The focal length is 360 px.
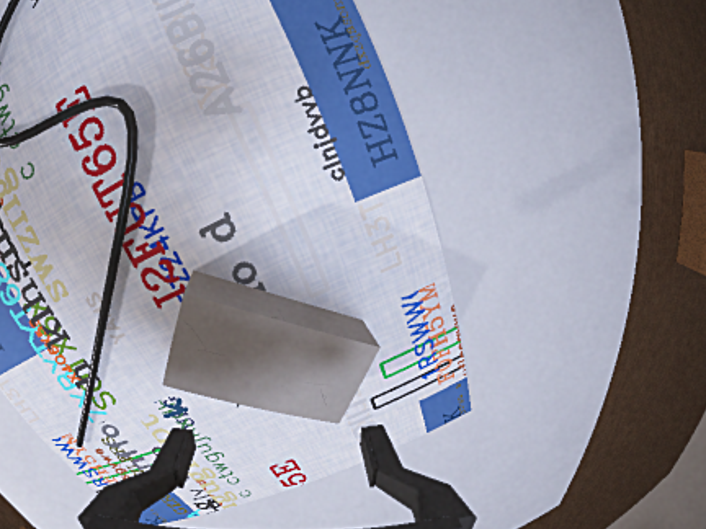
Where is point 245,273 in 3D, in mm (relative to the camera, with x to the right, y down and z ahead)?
(-59, 5, 196)

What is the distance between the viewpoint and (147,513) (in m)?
0.234

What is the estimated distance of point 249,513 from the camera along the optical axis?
0.859ft

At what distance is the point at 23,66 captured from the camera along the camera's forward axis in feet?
0.393

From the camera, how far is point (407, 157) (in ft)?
0.659

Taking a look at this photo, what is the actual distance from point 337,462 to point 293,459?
0.037 metres

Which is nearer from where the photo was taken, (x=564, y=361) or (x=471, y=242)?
(x=471, y=242)

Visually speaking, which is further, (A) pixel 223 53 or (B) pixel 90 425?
(B) pixel 90 425

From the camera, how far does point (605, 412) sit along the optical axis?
1.559 metres

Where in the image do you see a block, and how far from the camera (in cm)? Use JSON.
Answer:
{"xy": [267, 350], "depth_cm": 17.6}

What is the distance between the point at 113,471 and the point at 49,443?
5.9 cm

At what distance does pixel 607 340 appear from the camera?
31.9 cm

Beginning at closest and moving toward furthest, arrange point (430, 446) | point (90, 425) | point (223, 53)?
point (223, 53) → point (90, 425) → point (430, 446)

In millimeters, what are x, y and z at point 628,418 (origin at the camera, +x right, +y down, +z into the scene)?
(1807, 911, 1727)

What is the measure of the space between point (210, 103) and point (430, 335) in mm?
198

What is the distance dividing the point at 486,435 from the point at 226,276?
27.6 centimetres

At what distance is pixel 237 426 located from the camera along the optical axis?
0.226 metres

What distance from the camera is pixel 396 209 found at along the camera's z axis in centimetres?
20.9
